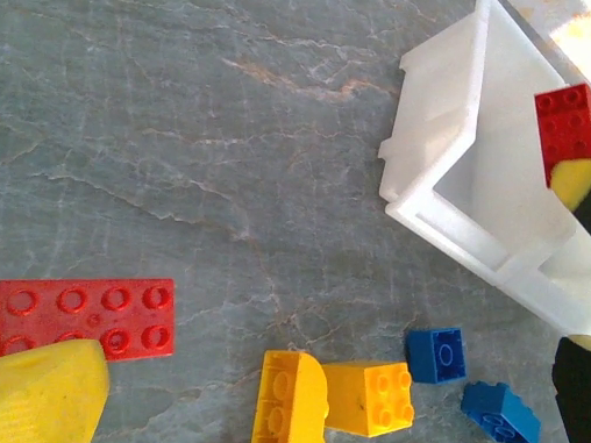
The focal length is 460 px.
The planar move that aligns the end effector with the curved yellow brick at (292, 400) is two centimetres left and ten centimetres down.
Straight-line range from the fingertips to the red lego at (123, 313): twelve centimetres.
Only counting the approach direction, the curved yellow brick at (292, 400) is forward of the fingertip plane by eight centimetres.
